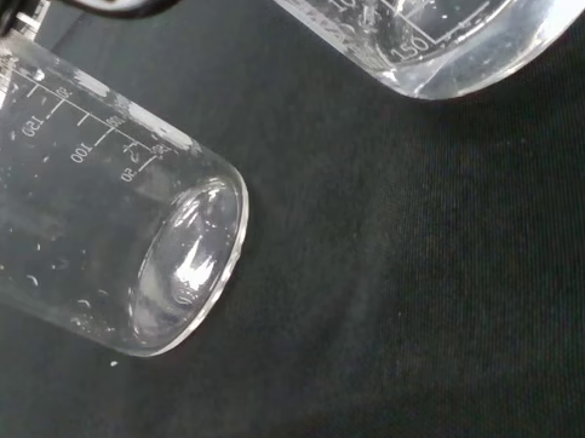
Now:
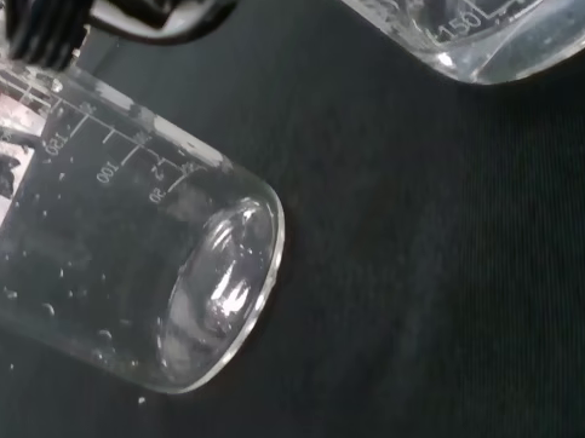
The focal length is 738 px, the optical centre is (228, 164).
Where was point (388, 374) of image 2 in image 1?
[339, 336]
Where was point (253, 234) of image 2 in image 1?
[219, 211]
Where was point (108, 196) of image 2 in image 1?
[81, 175]
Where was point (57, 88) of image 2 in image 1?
[39, 77]
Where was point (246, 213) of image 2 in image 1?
[211, 192]
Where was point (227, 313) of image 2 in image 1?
[194, 284]
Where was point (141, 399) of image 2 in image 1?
[113, 363]
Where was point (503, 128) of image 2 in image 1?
[443, 120]
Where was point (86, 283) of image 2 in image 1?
[66, 257]
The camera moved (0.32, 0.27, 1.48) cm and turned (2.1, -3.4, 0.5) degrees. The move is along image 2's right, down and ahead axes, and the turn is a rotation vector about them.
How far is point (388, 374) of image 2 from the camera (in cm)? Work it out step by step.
In image 1: (339, 336)
Lens distortion: small
Corrected for the turn = (339, 336) rotated by (-2.1, 3.4, -0.5) degrees = (387, 366)
Disparity in y = 366 - 374 = -8 px, too small to triangulate
Estimated depth ≈ 13.1 cm
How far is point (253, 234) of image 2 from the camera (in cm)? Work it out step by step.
In image 1: (219, 211)
Lens distortion: small
Corrected for the turn = (219, 211) rotated by (-2.1, 3.4, -0.5) degrees = (263, 238)
Disparity in x = 263 - 253 = 10 px
Pixels from centre = 263 - 228 = 35 px
Depth = (focal length · move right - pixels from centre · move ahead) / disparity = (738 · 0.32 - 35 · 1.48) / 10 = (236.16 - 51.8) / 10 = 184.36 / 10 = 18.4 cm
